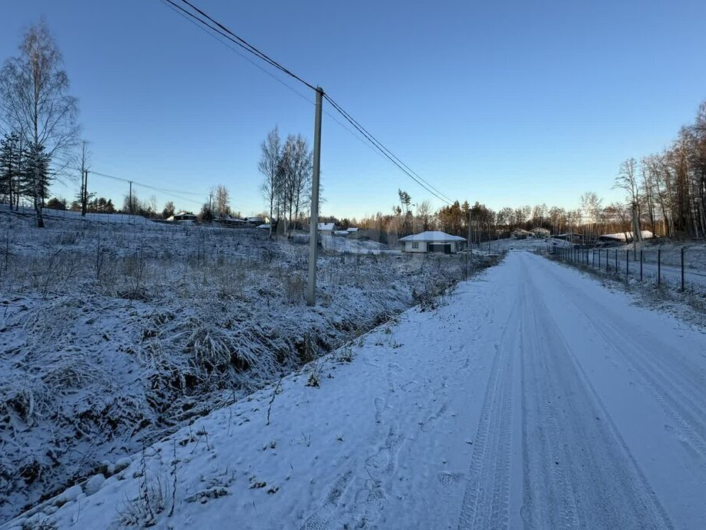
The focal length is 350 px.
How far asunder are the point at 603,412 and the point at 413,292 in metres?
11.9

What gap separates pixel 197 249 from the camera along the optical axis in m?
22.9

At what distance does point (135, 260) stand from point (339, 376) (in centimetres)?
1008

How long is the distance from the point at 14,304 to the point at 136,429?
383 cm

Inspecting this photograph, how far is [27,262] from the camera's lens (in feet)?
36.2

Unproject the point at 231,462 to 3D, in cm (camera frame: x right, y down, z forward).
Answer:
(-114, 186, 333)

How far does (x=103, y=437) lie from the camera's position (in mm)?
4455

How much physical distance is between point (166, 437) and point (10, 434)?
5.43 feet

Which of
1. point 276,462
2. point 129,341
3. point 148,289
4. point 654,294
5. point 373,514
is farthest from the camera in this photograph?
point 654,294

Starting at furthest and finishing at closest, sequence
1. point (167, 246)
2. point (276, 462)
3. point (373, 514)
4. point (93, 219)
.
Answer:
point (93, 219), point (167, 246), point (276, 462), point (373, 514)

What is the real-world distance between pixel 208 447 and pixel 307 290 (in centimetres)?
643

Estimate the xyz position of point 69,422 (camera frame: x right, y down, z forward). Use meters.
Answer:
(-3.48, 1.94, 4.40)

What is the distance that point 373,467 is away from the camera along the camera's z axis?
10.4ft

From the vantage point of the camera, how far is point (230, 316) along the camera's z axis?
7.62 meters

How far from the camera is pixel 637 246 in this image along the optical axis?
5363cm

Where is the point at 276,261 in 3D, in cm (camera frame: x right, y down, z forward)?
(-425, -18, 1974)

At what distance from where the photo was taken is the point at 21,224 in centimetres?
2366

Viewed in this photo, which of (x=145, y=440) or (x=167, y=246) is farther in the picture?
(x=167, y=246)

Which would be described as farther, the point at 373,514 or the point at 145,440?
the point at 145,440

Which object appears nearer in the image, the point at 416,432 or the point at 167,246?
the point at 416,432

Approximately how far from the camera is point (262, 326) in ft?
25.0

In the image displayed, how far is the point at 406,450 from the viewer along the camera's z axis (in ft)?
11.2

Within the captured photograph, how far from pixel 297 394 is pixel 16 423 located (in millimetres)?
3196
